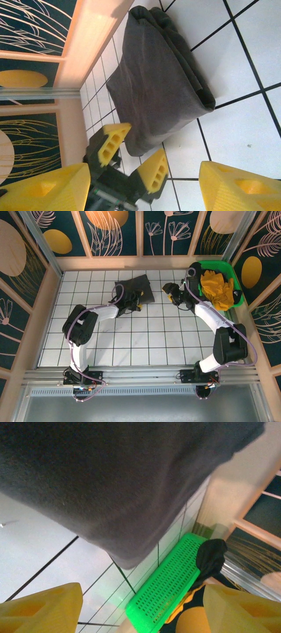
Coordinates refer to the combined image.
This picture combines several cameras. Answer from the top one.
In this image, the depth of the spot at (161,71) is roughly 11 inches.
In this image, the depth of the dark charcoal-grey cloth t-shirt @ (158,88) is roughly 11 inches.
In this image, the depth of the spot at (203,49) is roughly 10 inches.
In this image, the depth of the spot at (251,87) is roughly 8 inches.
In this image, the depth of the spot at (247,175) is roughly 3 inches.
In this image, the depth of the spot at (228,79) is roughly 9 inches.
